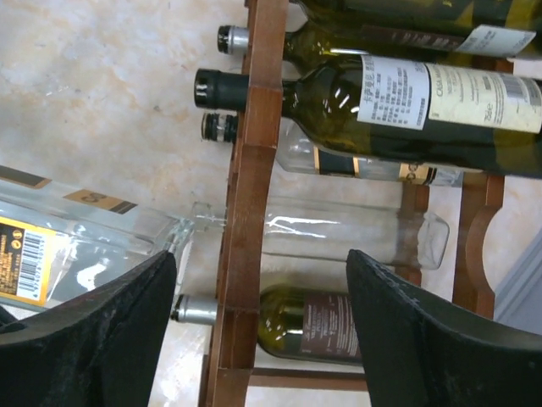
1. so where's the wine bottle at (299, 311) relative to the camera? x, y, z please, in mm, axes x forward, y left, z up.
[326, -25, -94]
